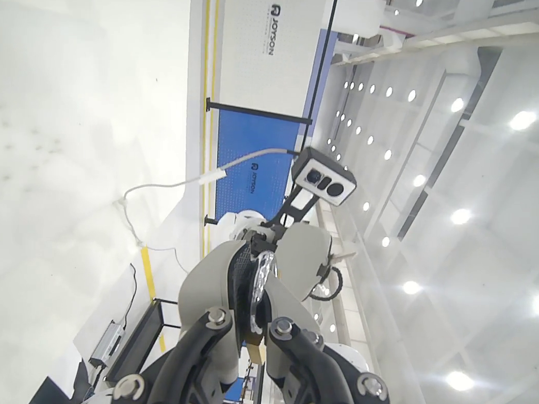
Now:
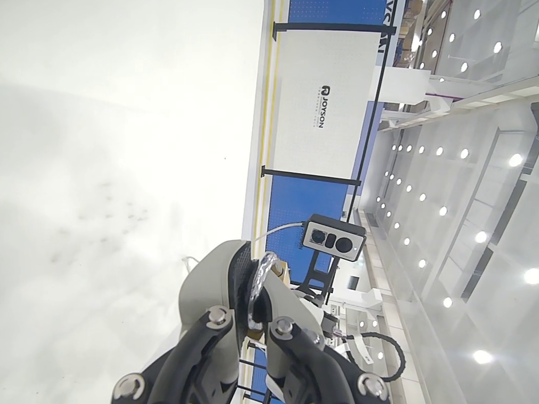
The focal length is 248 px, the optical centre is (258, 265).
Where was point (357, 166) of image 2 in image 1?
[309, 103]
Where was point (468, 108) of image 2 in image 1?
[419, 47]
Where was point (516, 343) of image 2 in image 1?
[440, 275]
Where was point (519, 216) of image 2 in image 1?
[454, 161]
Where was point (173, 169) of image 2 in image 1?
[93, 83]
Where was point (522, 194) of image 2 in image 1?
[459, 139]
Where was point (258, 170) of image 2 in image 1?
[202, 102]
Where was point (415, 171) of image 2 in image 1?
[365, 112]
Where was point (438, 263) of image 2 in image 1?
[379, 205]
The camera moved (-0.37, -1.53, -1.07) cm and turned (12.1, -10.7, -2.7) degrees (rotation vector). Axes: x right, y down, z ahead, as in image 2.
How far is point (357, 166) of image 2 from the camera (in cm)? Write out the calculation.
Same point in image 1: (309, 103)
Lens distortion: small
Without the rotation = (309, 103) rotated by (-12.1, 10.7, 2.7) degrees = (358, 166)
Parallax in x = 358 - 357 = 1 px, too small to triangulate
Estimated depth ≈ 270.8 cm
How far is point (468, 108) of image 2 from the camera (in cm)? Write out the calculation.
Same point in image 1: (419, 47)
Lens distortion: too large to triangulate
Estimated depth ≈ 446.6 cm
